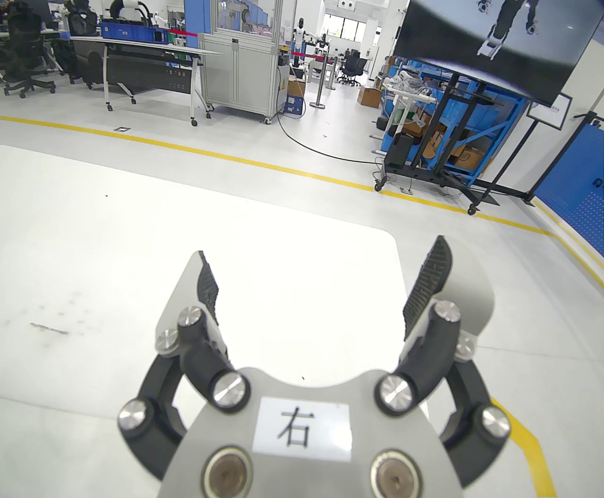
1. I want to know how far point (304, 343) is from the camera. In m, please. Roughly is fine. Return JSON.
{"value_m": 0.3}
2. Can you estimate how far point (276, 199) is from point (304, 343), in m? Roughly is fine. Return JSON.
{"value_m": 1.7}
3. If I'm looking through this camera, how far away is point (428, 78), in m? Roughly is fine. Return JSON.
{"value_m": 3.8}
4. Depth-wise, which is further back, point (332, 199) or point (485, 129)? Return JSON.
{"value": "point (485, 129)"}
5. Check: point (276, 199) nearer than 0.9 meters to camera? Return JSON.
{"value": false}
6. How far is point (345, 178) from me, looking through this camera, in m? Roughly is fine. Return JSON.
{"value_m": 2.4}
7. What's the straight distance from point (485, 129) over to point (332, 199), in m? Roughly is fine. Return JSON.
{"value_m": 1.9}
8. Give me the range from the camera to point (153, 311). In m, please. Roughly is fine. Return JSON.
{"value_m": 0.3}
